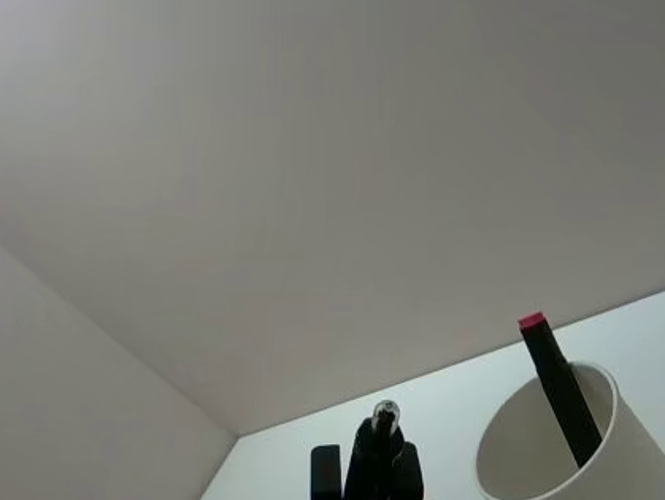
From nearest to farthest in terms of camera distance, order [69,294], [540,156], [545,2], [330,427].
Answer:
1. [545,2]
2. [540,156]
3. [330,427]
4. [69,294]

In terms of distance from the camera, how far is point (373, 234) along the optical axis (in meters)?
0.604

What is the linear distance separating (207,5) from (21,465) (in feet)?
2.193

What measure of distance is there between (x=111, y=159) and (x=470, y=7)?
0.432m

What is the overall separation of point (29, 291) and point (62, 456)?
244 mm

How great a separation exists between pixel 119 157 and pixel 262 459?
45.9 cm

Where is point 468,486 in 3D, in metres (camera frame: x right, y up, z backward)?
(0.115, -0.199, -0.514)

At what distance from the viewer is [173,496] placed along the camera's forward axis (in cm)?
93.4

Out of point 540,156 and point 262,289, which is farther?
point 262,289

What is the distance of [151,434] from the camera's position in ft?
3.109

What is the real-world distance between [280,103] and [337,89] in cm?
6.0

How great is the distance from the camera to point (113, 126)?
656mm

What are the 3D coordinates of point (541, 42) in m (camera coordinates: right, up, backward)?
(0.140, 0.139, -0.419)

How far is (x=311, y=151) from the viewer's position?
0.568 metres

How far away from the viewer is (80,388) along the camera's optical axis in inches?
36.00

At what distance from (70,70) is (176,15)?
0.535ft

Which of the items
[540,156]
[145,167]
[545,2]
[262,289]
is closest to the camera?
[545,2]

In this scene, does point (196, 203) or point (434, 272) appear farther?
point (196, 203)

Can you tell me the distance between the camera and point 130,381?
95.8 cm

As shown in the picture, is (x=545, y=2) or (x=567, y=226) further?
(x=567, y=226)

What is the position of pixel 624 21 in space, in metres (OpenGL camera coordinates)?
(0.182, 0.142, -0.388)

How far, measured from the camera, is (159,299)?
2.790 feet

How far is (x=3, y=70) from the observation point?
67.0cm
